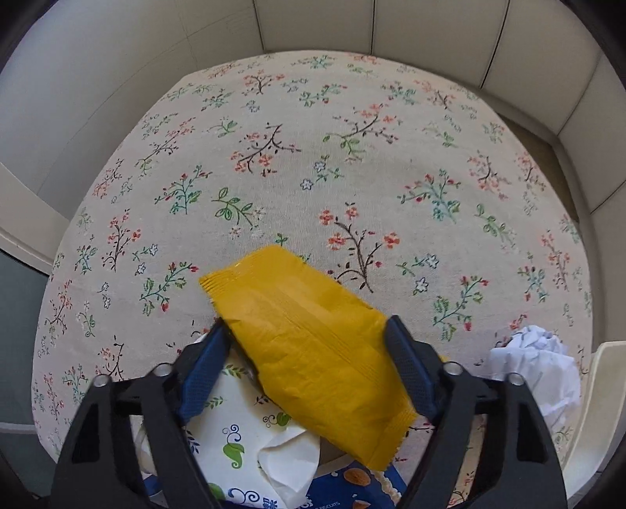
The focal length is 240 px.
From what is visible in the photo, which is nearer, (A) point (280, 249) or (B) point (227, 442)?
(B) point (227, 442)

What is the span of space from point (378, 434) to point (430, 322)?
2.88 inches

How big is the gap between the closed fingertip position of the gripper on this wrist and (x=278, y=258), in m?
0.042

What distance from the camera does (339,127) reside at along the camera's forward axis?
18.2cm

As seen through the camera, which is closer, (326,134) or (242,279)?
(242,279)

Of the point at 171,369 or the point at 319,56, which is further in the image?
the point at 319,56

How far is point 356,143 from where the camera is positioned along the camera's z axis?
175 mm

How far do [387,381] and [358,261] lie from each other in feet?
0.242

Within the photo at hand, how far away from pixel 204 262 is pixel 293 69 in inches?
9.41

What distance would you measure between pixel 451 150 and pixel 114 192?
1.110 ft

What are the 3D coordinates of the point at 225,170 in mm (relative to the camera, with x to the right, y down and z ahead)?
(-67, -71, 178)

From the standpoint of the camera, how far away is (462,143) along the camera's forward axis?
17.6cm

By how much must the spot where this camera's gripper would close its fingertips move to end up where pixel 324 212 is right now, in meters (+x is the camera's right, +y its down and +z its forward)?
(0.010, -0.068, 0.031)

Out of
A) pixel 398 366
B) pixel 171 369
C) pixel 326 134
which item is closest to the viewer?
pixel 171 369

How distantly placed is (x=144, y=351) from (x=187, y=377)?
0.336 ft

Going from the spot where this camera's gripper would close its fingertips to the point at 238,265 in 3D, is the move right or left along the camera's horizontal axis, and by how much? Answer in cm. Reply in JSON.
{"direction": "left", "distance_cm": 3.8}

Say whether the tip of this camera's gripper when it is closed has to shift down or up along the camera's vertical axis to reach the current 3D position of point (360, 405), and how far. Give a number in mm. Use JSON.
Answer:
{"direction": "down", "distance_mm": 29}

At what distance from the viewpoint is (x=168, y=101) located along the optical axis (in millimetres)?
246

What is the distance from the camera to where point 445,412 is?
52 mm

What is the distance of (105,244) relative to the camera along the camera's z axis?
0.167 meters

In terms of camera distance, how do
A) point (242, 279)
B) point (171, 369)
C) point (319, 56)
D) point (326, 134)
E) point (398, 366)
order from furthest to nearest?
point (319, 56), point (326, 134), point (242, 279), point (398, 366), point (171, 369)

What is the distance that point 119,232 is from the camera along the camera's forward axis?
0.561ft

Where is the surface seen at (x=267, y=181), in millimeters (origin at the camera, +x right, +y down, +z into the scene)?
(-31, -58, 171)

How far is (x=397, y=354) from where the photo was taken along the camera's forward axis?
92 millimetres

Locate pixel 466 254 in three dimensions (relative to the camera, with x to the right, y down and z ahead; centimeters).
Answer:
(11.0, -0.3, 14.2)

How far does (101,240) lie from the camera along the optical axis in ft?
0.556

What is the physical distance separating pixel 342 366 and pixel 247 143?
0.181 m
